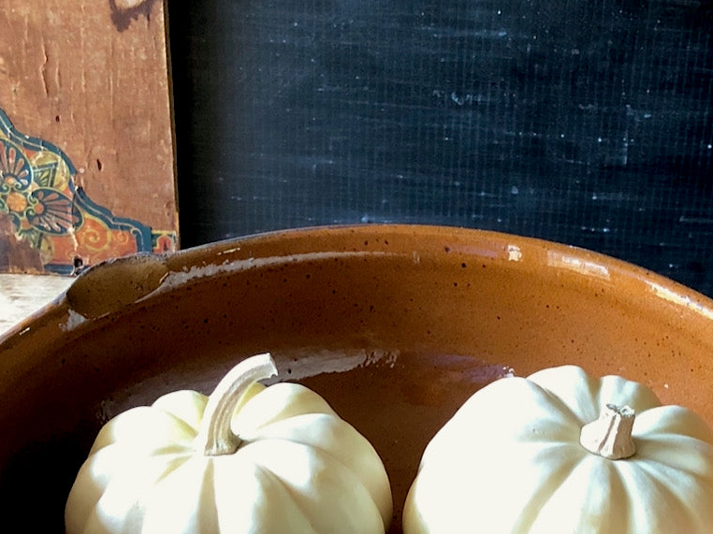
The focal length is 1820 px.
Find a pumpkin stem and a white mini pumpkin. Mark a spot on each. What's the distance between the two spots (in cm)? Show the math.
Pumpkin stem: at (228, 403), depth: about 52.8 cm
White mini pumpkin: at (583, 521), depth: about 51.1 cm
Offset across the image: about 10.8 cm
Depth offset = 52.8 - 51.1 = 1.7 cm
Total distance = sqrt(offset across the image^2 + depth offset^2) = sqrt(10.8^2 + 1.7^2) = 10.9 cm
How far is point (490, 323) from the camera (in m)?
0.632
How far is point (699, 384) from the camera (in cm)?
61.7
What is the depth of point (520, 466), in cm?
52.1
